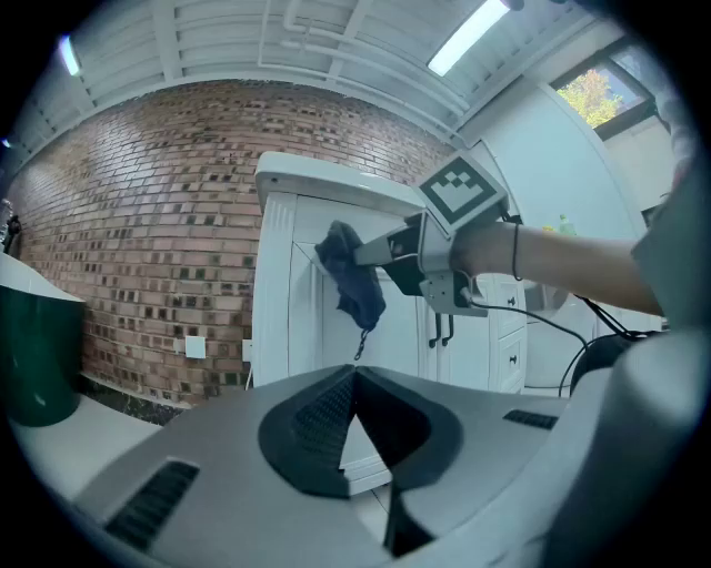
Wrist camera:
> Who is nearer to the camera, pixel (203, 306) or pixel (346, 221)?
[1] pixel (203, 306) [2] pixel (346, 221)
2
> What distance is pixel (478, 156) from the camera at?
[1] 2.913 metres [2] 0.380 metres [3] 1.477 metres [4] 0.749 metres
3
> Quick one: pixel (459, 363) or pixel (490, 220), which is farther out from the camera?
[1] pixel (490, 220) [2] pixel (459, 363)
2
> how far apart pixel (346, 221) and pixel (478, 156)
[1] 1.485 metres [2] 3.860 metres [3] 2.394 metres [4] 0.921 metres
3
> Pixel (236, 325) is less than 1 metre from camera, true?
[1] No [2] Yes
2
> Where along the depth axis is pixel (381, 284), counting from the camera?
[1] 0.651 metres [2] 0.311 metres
2
